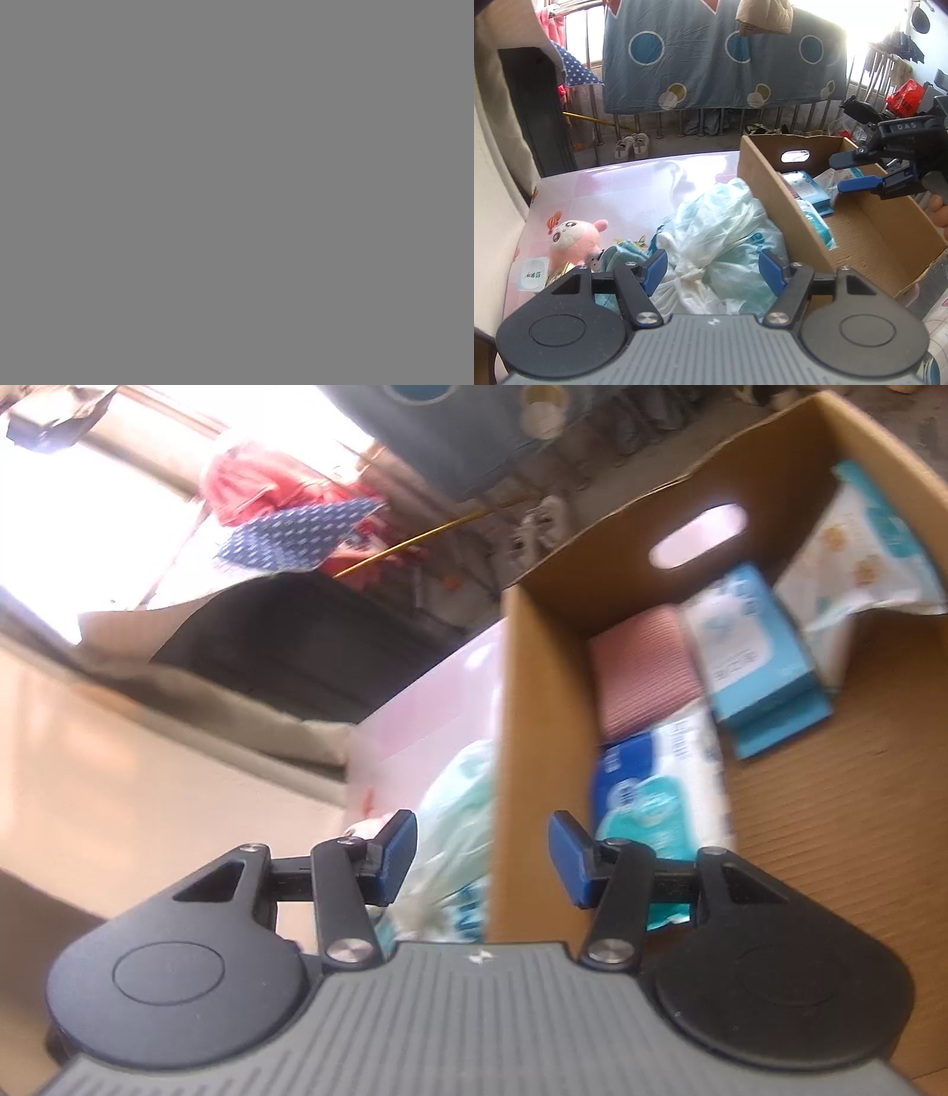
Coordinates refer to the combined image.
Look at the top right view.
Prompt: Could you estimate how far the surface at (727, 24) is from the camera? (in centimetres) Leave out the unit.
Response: 99.6

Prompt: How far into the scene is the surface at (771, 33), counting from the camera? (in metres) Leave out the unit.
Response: 0.983

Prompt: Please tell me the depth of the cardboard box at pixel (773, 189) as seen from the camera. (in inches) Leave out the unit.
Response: 12.5

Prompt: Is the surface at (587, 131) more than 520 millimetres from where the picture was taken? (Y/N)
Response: Y

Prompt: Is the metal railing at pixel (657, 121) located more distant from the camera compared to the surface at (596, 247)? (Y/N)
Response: Y

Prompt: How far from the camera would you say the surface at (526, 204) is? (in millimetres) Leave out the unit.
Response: 401

